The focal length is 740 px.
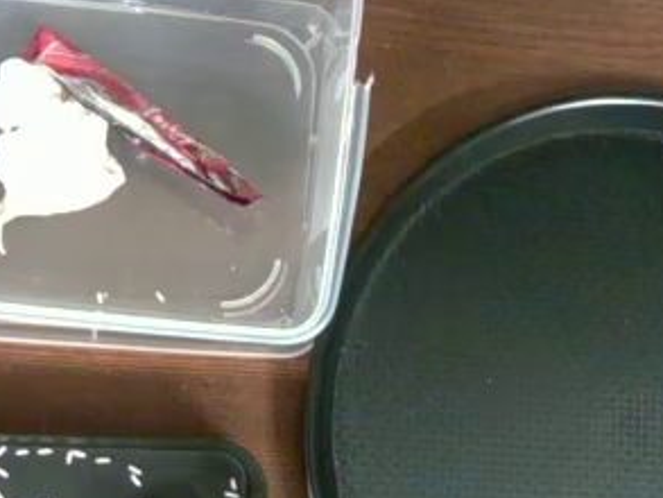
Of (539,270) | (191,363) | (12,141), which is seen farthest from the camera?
(539,270)

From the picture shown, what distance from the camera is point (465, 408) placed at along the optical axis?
15.14 inches

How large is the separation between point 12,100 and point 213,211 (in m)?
0.108

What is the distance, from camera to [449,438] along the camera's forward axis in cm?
38.1

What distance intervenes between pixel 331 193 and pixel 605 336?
19.2cm

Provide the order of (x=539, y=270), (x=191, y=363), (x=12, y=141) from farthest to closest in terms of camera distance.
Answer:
(x=539, y=270), (x=191, y=363), (x=12, y=141)

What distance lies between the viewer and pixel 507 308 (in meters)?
0.397

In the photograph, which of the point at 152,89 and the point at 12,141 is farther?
the point at 152,89

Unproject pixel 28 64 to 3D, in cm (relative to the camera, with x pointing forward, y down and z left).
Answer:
(35.9, -8.7, 14.5)

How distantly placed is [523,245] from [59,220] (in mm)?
245

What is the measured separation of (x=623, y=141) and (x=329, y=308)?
209 mm

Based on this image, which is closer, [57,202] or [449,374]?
[57,202]

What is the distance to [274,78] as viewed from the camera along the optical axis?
1.331ft

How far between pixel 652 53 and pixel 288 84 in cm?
21.6

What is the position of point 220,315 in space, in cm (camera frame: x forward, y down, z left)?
(37.8, 3.5, 5.7)

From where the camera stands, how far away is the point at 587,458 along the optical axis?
0.387 meters

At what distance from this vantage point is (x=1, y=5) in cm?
39.5

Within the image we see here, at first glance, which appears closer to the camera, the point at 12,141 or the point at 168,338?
the point at 12,141

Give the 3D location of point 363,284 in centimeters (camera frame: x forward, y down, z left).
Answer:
(38.8, 1.9, -1.7)

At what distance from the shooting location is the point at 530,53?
0.430m

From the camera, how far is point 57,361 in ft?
1.207

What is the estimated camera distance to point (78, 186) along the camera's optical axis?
0.360m

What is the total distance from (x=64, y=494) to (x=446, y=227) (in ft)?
0.786
